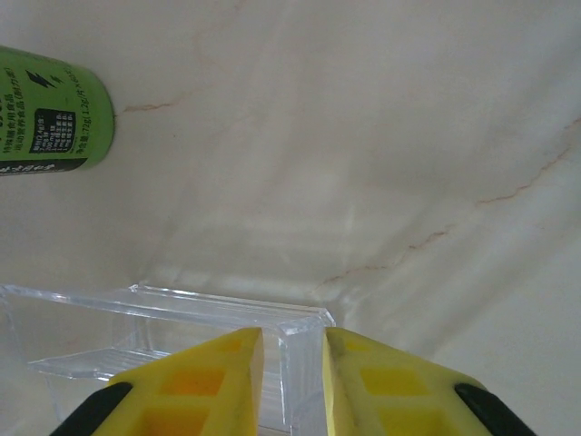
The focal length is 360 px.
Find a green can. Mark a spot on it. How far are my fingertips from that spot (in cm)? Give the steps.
Where the fingertips would meet: at (293, 345), depth: about 9.4 cm
Green can: at (50, 113), depth: about 13.4 cm
Ahead = object depth - fingertip depth = 13.4 - 9.4 = 4.0 cm
Right of the fingertips: about -9.2 cm
Down from the fingertips: about -7.3 cm
Straight-line distance = sqrt(ahead^2 + right^2 + down^2) = sqrt(4.0^2 + (-9.2)^2 + (-7.3)^2) = 12.4 cm
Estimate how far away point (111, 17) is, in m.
0.155
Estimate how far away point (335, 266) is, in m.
0.145
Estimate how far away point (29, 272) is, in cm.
20.0
